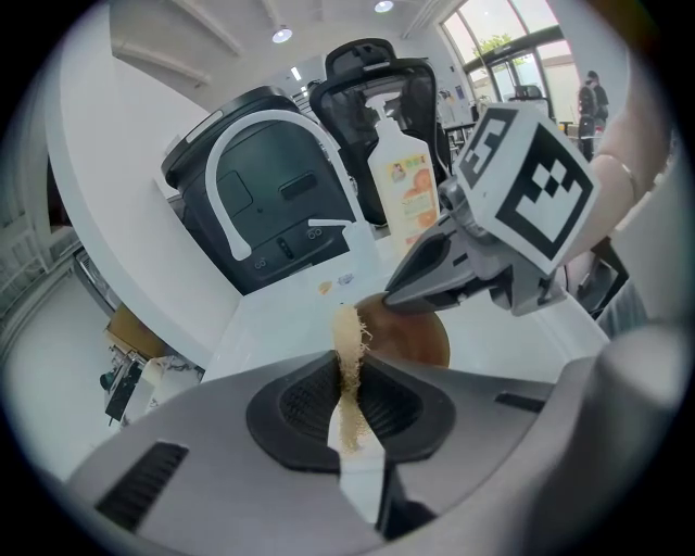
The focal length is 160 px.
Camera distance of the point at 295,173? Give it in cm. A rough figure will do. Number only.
45
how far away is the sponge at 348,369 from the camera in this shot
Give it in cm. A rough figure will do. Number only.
9
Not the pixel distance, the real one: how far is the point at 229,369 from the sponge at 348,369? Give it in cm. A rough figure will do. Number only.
41
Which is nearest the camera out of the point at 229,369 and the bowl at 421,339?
bowl at 421,339
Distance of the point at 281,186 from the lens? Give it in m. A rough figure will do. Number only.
0.45
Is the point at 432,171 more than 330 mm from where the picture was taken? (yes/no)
No.
